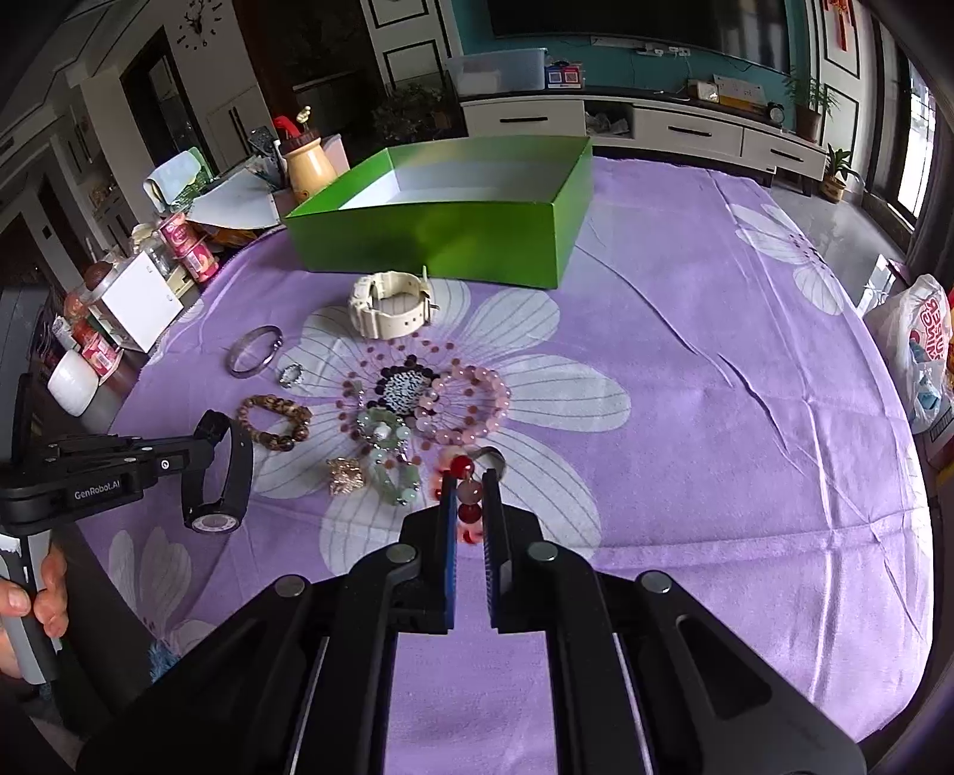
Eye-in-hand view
[request] Width across the cream watch, please. I need it in centimeters. Roughly is fine.
[reply] My estimate is 6 cm.
[request] Tell me how far into the scene the cream watch sits, measured from the camera. I need it in centimeters. Roughly is fine.
[reply] About 25 cm.
[request] Estimate depth: the green box. I need it in centimeters. Roughly is fine.
[reply] Maybe 24 cm.
